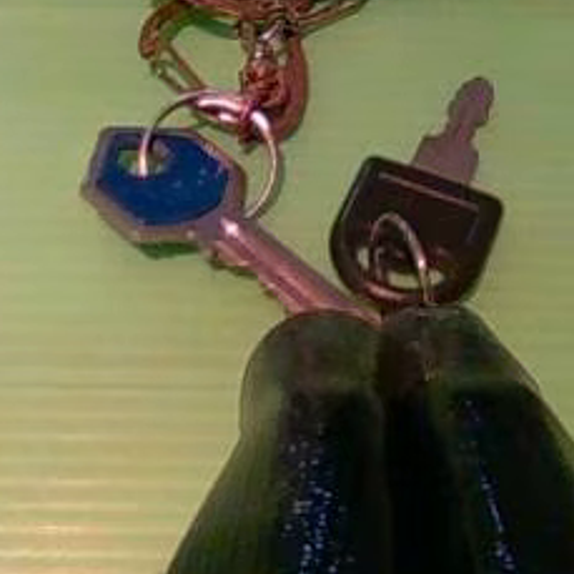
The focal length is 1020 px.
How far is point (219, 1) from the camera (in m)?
0.150
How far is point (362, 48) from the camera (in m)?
0.156
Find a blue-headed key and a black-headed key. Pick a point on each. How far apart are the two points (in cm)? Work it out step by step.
Blue-headed key: at (184, 201), depth ~ 13.6 cm
Black-headed key: at (429, 194), depth ~ 13.8 cm
Offset across the image ~ 3.3 cm
Depth offset = 13.8 - 13.6 = 0.2 cm
Total distance = sqrt(offset across the image**2 + depth offset**2) = sqrt(3.3**2 + 0.2**2) = 3.3 cm
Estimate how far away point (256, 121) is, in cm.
14.3
